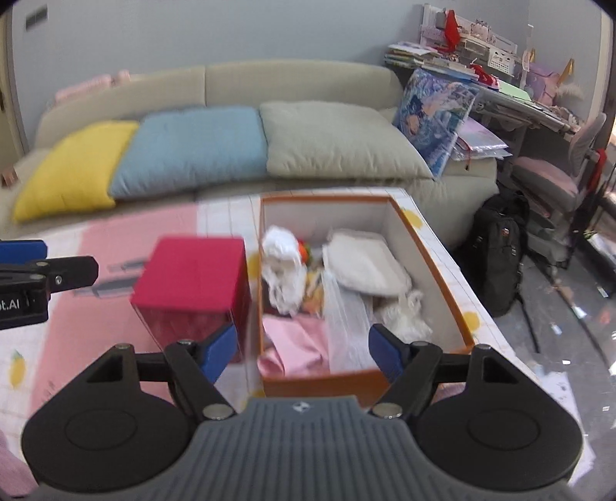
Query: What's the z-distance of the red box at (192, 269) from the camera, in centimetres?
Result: 30.9 cm
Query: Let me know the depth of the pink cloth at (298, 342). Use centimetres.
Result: 29.1 cm
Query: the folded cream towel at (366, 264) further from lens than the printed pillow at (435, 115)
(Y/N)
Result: N
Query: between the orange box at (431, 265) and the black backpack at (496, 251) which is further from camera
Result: the black backpack
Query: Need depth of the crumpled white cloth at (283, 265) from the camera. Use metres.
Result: 0.342 m
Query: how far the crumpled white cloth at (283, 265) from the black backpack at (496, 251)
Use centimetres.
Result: 77.0 cm
